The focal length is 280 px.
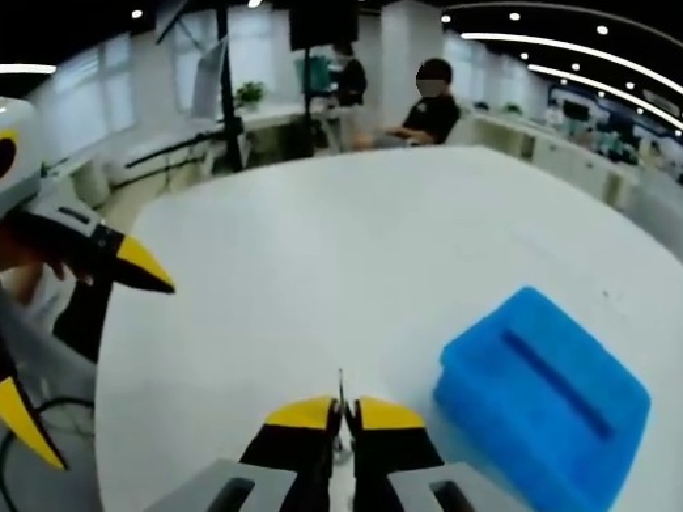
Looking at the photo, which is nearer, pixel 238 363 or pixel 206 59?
pixel 238 363

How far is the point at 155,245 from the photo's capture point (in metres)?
0.368

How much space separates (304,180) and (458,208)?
12.26 inches

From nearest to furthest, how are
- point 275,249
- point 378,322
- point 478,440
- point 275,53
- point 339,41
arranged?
point 478,440, point 378,322, point 275,249, point 339,41, point 275,53

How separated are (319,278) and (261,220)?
0.171 m

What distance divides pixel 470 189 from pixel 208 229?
0.503 m

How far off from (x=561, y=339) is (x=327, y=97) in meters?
1.801

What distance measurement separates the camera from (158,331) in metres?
0.232

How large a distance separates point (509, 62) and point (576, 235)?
526.6 cm

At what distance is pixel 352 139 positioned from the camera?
1935mm

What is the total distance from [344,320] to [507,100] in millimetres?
5459

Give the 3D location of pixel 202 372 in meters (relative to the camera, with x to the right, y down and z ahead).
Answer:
(-0.118, 0.098, 0.199)

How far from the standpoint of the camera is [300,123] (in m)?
1.872

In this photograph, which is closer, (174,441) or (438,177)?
(174,441)

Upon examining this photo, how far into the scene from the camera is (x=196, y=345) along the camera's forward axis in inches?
8.75

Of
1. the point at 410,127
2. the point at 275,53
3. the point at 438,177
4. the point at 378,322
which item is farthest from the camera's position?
the point at 275,53

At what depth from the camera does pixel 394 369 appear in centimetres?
20.6

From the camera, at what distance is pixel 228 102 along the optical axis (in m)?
0.706

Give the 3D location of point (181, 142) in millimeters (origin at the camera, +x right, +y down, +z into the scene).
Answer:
(-388, -278, 552)

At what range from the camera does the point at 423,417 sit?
0.558 feet

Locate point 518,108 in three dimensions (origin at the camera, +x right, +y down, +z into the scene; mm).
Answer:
(2801, -2365, 3284)

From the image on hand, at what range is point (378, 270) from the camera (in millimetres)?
311

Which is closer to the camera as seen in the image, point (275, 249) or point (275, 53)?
point (275, 249)
